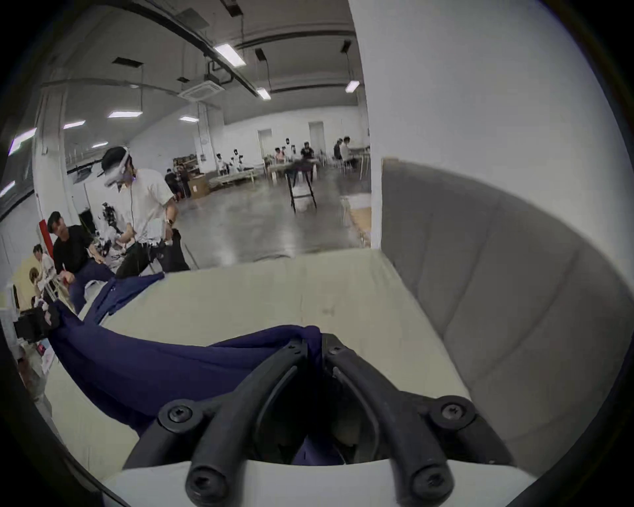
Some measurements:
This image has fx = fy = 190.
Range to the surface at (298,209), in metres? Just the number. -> 2.828
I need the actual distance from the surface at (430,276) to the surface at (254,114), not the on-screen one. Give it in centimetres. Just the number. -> 750.7
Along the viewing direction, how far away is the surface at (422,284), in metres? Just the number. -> 0.450
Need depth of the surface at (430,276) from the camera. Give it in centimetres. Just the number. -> 41.0
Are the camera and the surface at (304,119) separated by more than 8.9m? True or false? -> False.
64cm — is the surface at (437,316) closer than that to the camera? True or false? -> True.
